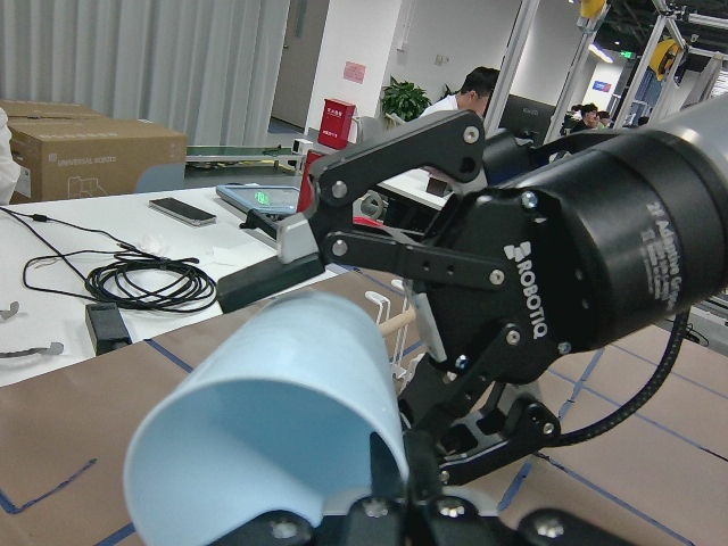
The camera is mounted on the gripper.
- What's the distance from my viewpoint to the cup near (274, 398)? No need to be exact. Reply in plain English.
- Looks like 20cm.
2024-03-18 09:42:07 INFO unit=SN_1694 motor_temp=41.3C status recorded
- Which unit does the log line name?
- SN_1694
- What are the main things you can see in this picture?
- There is a black robot gripper, a light blue cup, a coiled black cable, a phone, a cardboard box, a plant and a few people in the background.
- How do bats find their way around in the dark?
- Many bats use echolocation, making high-pitched calls and listening for the echoes.
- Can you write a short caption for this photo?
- A robot arm's gripper beside a light blue cup at a worktable in a busy lab.
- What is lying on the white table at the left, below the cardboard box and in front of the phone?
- It is a coiled black cable.
- From where this photo was taken, how far away is the spot at (131, 198)? No need to be exact. Reply in plain English.
- The camera is 136cm from the spot at (131, 198).
